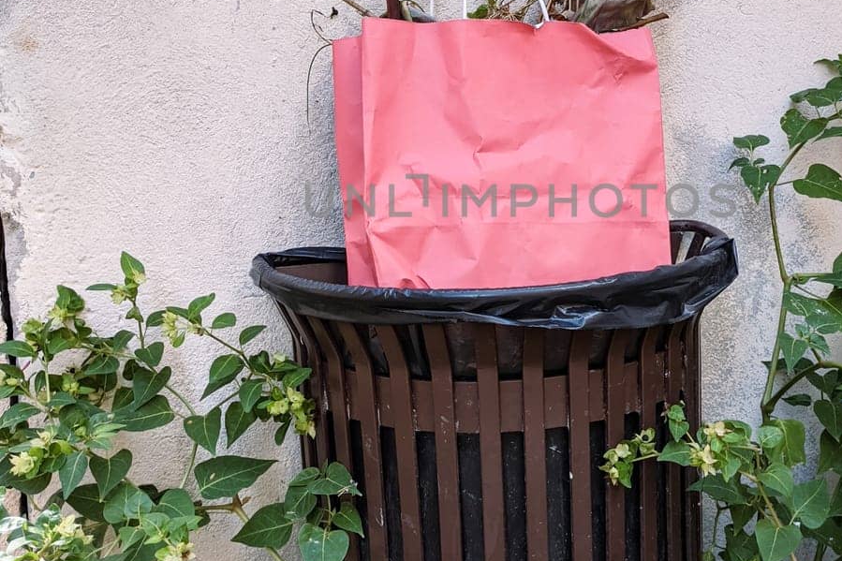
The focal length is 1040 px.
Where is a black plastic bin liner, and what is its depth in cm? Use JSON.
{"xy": [509, 307], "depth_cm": 100.3}
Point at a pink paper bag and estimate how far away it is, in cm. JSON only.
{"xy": [499, 155], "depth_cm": 112.5}
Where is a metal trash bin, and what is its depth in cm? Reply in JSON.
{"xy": [504, 473], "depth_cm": 107.6}
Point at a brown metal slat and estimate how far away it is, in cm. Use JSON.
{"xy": [450, 532], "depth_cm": 106.8}
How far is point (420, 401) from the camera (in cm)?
106.7
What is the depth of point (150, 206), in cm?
128.9
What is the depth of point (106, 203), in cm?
127.3
